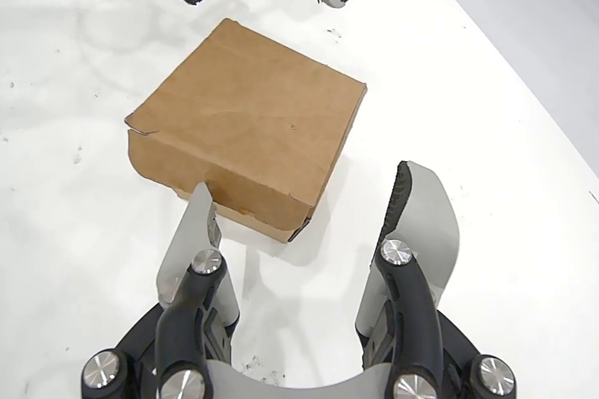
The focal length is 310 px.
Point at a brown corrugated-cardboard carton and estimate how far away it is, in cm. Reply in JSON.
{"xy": [251, 117], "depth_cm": 13.1}
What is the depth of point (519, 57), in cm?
115.8
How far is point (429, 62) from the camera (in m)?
0.270
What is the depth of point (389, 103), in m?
0.253
